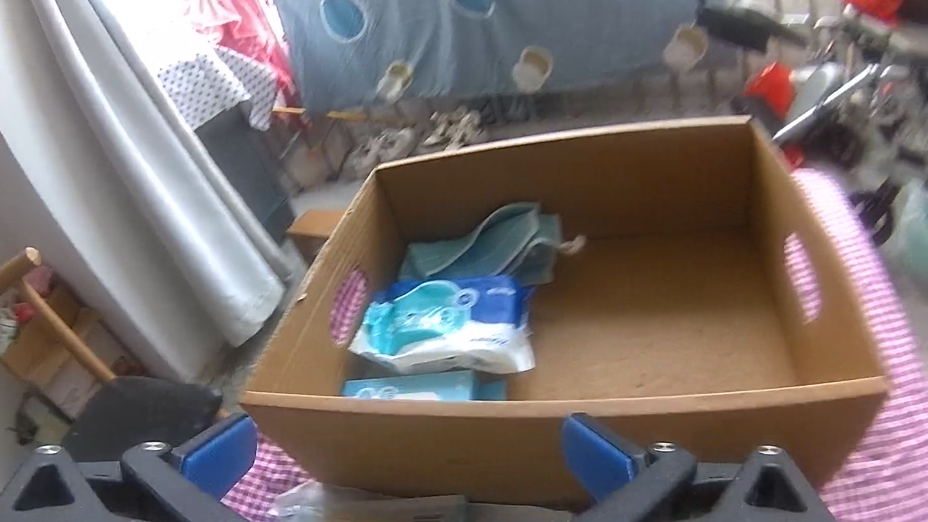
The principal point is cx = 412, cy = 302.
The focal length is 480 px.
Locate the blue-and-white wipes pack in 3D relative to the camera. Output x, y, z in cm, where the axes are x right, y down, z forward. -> (2.0, 1.6, 36.8)
